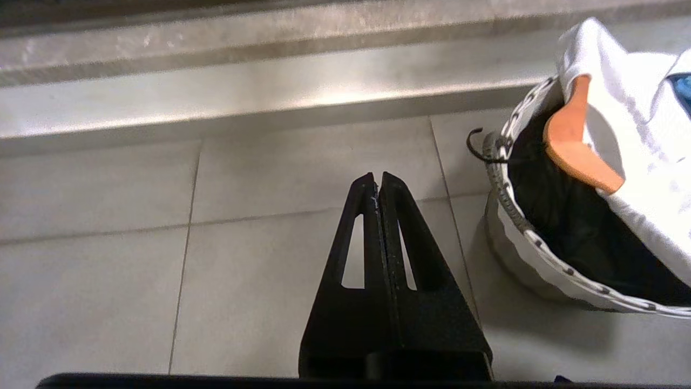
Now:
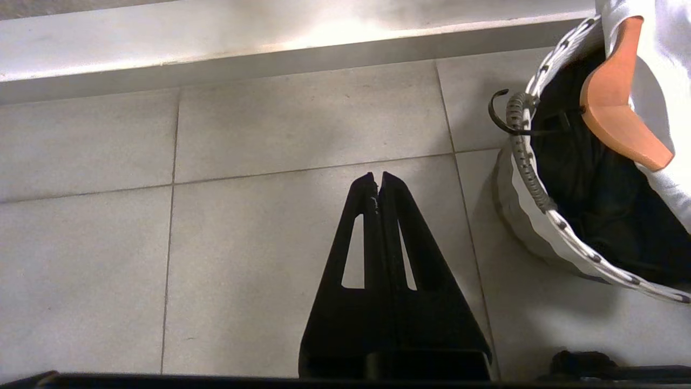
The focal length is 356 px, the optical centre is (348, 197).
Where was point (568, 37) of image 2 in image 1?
[533, 91]
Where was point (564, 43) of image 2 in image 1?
[531, 96]
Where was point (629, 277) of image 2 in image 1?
[601, 288]
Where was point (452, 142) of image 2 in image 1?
[447, 188]
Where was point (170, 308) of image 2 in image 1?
[178, 342]
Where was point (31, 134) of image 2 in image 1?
[64, 180]
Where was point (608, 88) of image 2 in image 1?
[565, 128]
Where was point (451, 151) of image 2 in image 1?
[446, 195]
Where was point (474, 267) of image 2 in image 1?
[471, 303]
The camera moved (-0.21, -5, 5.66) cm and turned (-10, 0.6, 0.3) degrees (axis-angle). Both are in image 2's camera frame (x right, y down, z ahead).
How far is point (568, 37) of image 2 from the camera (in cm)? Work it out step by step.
Match in image 1: (533, 91)
Lens distortion: small
Without the rotation = (533, 91) rotated by (10, -0.6, -0.3) degrees = (541, 19)
Disparity in x = 541 - 568 = -27 px
Pixels from centre = 541 - 348 = 193 px
Depth = (focal length · move right - pixels from centre · move ahead) / disparity = (356 · (-0.21) - 193 · 5.66) / (-27) = (-74.76 - 1092.38) / (-27) = -1167.14 / (-27) = 43.2 cm
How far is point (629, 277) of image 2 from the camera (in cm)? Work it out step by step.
Match in image 1: (601, 288)
Lens distortion: small
Without the rotation = (601, 288) rotated by (10, -0.6, -0.3) degrees = (589, 222)
Disparity in y = 222 - 277 = -55 px
Pixels from centre = 222 - 197 = 25 px
Depth = (focal length · move down - pixels from centre · move ahead) / disparity = (356 · (-5) - 25 · 5.66) / (-55) = (-1780 - 141.5) / (-55) = -1921.5 / (-55) = 34.9 cm
